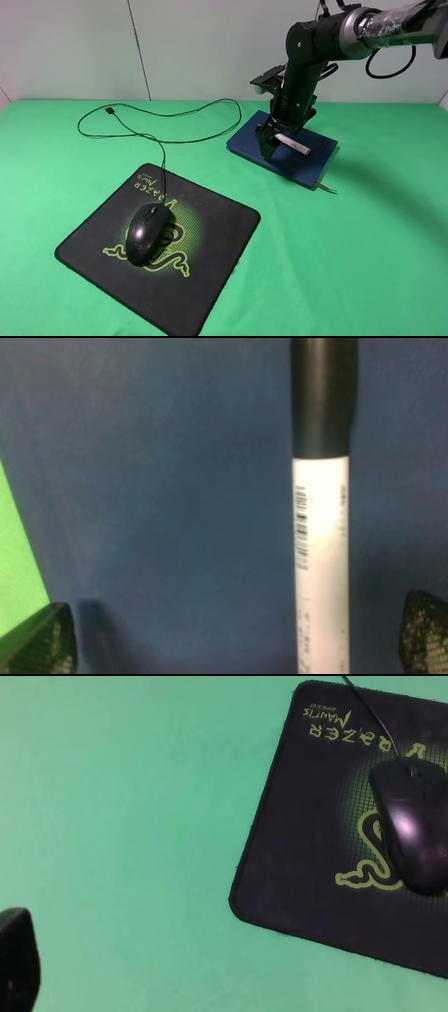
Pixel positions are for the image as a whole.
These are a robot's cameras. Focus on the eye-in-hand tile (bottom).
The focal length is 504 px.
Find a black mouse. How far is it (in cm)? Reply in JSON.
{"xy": [419, 825], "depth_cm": 35.9}
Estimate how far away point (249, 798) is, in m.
0.419
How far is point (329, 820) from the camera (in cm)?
40.2
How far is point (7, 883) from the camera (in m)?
0.385
